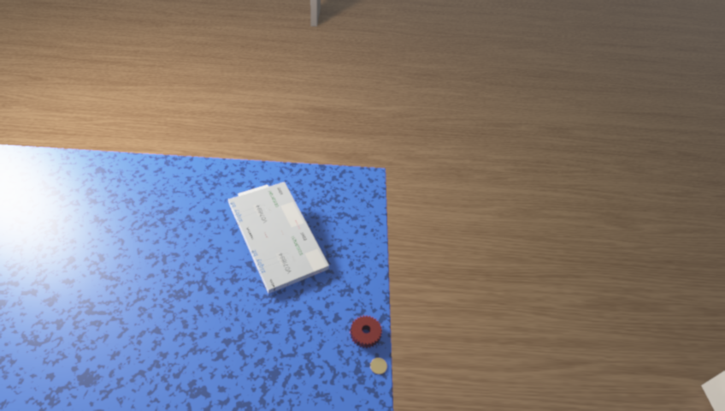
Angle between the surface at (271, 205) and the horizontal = 9°
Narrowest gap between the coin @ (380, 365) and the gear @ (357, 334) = 18 millimetres
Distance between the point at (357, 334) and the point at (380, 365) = 56 millimetres
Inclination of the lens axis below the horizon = 46°
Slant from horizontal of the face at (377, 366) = 0°
